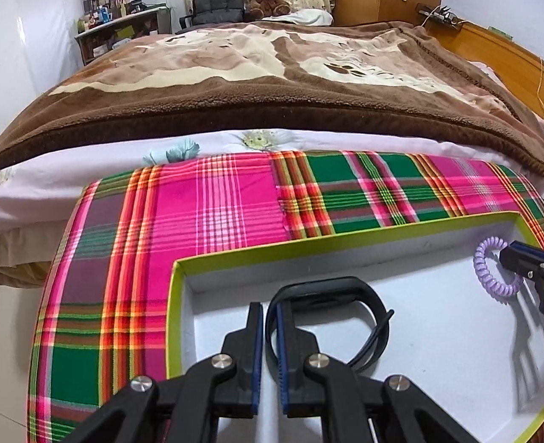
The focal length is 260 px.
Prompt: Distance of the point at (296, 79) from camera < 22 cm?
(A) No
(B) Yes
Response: (A) No

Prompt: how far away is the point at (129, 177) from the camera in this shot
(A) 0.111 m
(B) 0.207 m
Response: (B) 0.207 m

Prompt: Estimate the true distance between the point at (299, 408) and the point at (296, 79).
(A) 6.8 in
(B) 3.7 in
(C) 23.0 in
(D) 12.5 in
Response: (C) 23.0 in

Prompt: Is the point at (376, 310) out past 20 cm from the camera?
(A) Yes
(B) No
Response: (B) No

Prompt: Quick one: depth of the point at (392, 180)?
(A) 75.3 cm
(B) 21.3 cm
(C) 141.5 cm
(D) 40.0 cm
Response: (B) 21.3 cm

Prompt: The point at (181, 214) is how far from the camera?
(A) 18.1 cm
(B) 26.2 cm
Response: (A) 18.1 cm

